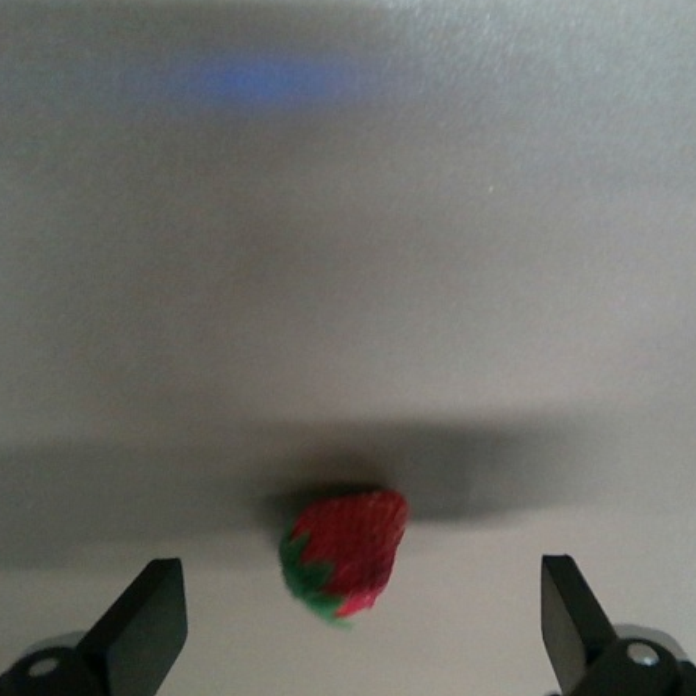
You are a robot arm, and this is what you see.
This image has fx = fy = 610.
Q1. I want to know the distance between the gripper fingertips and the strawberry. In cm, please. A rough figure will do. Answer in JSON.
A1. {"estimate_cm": 2}

